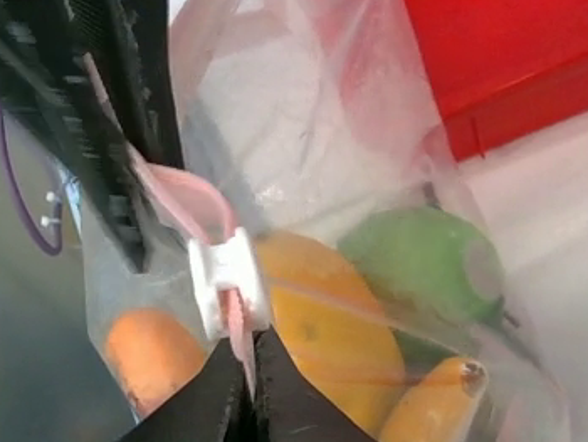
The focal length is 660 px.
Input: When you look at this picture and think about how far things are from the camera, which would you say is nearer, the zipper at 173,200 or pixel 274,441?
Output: pixel 274,441
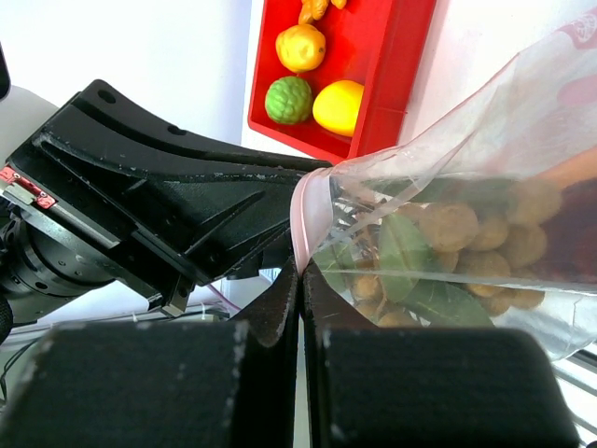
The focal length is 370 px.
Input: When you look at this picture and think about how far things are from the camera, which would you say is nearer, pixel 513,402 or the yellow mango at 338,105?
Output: pixel 513,402
